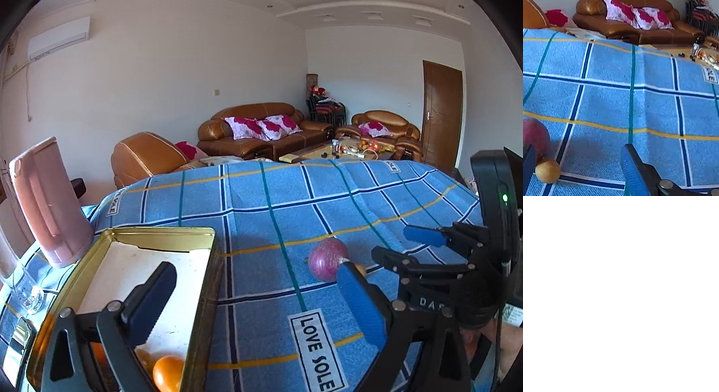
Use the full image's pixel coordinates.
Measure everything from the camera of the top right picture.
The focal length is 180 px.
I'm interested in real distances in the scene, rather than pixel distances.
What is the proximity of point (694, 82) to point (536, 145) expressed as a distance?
268 mm

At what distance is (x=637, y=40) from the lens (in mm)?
2145

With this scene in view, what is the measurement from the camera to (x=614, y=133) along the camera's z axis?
0.751 feet

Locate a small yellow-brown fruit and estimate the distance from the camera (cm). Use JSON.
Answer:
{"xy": [547, 171], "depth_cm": 15.0}

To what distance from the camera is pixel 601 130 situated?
228 millimetres

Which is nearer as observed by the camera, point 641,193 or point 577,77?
point 641,193

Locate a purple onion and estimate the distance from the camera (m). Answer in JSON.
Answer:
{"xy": [527, 138], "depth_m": 0.146}

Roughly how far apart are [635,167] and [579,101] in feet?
0.58

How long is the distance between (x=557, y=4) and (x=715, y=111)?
2.55m

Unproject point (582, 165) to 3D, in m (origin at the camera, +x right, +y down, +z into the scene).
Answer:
(-0.039, 0.073, 0.183)

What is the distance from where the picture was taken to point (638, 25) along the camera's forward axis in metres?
2.28

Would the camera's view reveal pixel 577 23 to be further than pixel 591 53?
Yes

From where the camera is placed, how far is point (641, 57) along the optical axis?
12.28 inches

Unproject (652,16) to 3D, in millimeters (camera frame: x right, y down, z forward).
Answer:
(524, -1207, 2543)

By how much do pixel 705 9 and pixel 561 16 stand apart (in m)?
2.90

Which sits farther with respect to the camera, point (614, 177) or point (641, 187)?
point (614, 177)

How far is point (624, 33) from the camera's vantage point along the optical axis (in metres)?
1.98

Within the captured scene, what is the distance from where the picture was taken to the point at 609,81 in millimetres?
284

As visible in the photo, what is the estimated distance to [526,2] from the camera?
41.69 inches
